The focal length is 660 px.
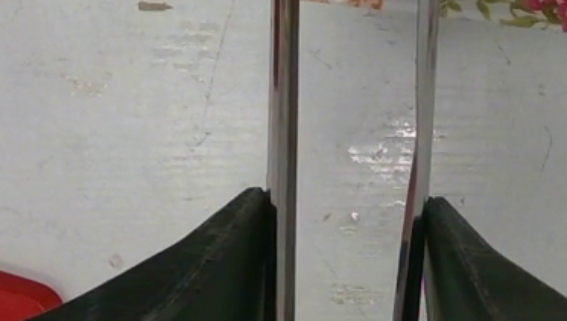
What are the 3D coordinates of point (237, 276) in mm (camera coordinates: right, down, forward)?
(-7, 19, 110)

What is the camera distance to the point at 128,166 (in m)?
0.27

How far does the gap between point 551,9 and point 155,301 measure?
0.599ft

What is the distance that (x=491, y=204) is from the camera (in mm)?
255

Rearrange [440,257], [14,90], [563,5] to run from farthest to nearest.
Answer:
1. [14,90]
2. [563,5]
3. [440,257]

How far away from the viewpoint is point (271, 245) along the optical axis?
0.467ft

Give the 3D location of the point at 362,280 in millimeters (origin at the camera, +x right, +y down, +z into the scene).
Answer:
(34, 50, 276)

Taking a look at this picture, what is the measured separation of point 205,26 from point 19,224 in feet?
0.39

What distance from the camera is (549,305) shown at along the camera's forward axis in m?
0.08

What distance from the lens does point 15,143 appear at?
0.28 meters

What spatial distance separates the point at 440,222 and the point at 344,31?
0.14 m

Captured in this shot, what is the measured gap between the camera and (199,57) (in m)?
0.25

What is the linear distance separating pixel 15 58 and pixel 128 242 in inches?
3.36

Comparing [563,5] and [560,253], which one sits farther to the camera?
[560,253]

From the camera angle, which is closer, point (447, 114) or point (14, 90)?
point (447, 114)

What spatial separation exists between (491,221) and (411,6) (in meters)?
0.09

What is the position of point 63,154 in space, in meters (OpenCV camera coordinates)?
(-0.087, -0.003, 0.277)

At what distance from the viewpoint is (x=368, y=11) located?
23.6 centimetres

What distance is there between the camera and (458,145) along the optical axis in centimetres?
24.8

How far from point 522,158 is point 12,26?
0.658 feet

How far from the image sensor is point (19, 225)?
0.958 ft

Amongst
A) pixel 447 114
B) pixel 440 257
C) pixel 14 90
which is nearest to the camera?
pixel 440 257
